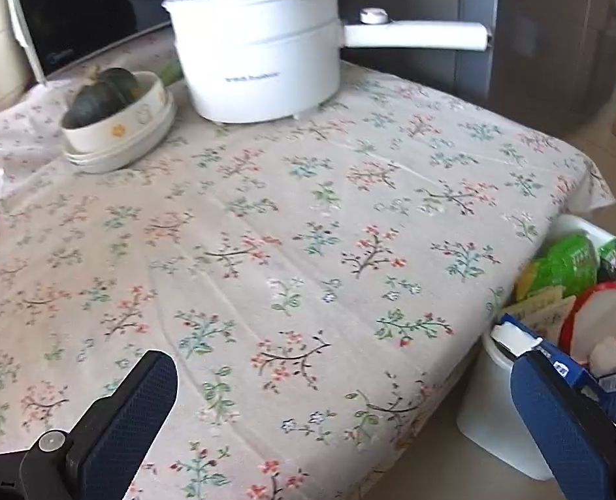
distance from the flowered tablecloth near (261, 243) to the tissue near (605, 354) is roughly 418 millimeters
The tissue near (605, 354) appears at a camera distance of 372 millimeters.
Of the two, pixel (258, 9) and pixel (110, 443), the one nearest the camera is pixel (110, 443).
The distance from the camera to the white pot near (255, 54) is 416 millimeters.
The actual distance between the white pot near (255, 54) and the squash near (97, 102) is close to 207 millimeters.
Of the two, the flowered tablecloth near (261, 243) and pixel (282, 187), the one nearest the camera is the flowered tablecloth near (261, 243).
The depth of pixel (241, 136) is 483 millimeters.
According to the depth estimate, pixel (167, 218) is 395 millimeters from the camera.
